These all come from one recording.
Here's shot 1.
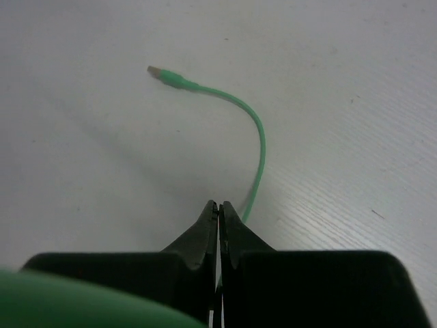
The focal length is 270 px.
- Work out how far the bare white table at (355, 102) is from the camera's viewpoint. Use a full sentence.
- The depth of the bare white table at (355, 102) is 19.3 cm.
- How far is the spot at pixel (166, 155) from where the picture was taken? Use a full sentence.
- The photo places the spot at pixel (166, 155) at a depth of 21.0 cm.
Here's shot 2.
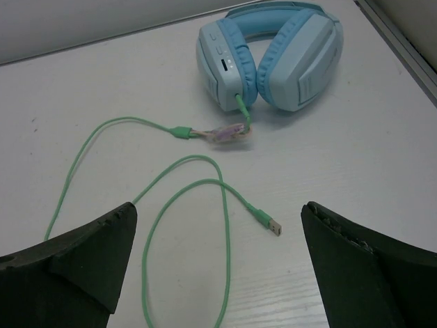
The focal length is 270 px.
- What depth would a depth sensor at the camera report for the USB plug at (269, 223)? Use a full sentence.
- The USB plug at (269, 223) is at a depth of 26.1 cm.
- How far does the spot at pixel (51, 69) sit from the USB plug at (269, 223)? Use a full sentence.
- distance from the USB plug at (269, 223) to the spot at pixel (51, 69) is roughly 48.9 cm
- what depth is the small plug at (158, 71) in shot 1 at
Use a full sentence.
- From the lens, the small plug at (158, 71) in shot 1 is about 22.3 cm away.
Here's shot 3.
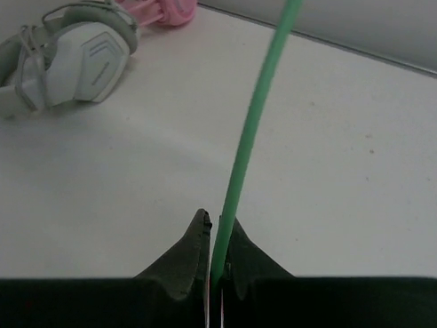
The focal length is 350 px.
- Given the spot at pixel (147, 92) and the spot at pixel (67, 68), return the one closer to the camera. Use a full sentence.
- Of the spot at pixel (147, 92) and the spot at pixel (67, 68), the one in front from the camera's view is the spot at pixel (67, 68).
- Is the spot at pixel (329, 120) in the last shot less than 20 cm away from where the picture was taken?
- no
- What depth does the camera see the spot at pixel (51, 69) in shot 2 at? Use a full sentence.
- The distance from the camera to the spot at pixel (51, 69) in shot 2 comes out to 50.5 cm.
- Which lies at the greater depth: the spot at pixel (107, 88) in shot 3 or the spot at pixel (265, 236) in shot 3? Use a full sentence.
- Between the spot at pixel (107, 88) in shot 3 and the spot at pixel (265, 236) in shot 3, the more distant from the lens is the spot at pixel (107, 88) in shot 3.
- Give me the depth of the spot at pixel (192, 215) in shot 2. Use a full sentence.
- The depth at the spot at pixel (192, 215) in shot 2 is 28.6 cm.
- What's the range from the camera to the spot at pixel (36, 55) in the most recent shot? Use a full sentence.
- Along the camera's viewing axis, the spot at pixel (36, 55) in the most recent shot is 43.7 cm out.
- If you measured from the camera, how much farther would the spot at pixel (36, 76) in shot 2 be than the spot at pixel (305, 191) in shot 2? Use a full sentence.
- Along the optical axis, the spot at pixel (36, 76) in shot 2 is offset behind the spot at pixel (305, 191) in shot 2 by 22.6 cm.
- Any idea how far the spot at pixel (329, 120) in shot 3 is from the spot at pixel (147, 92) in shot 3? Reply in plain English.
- Straight-line distance, the spot at pixel (329, 120) in shot 3 to the spot at pixel (147, 92) in shot 3: 25.9 cm.
